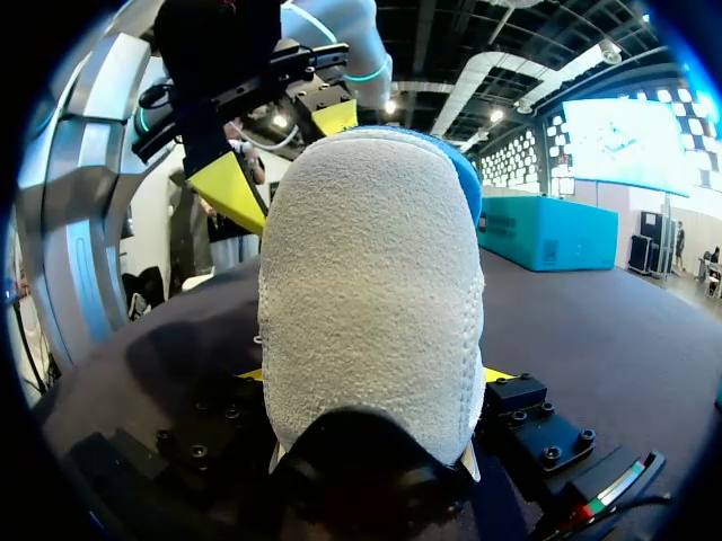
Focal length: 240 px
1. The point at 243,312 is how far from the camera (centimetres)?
25.3 centimetres
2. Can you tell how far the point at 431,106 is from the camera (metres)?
5.038 metres
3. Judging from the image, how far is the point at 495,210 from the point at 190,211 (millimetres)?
2897 millimetres
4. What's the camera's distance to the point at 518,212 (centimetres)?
41.0 centimetres
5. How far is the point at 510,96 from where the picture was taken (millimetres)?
3841 millimetres
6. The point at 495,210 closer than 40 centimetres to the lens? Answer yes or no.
No
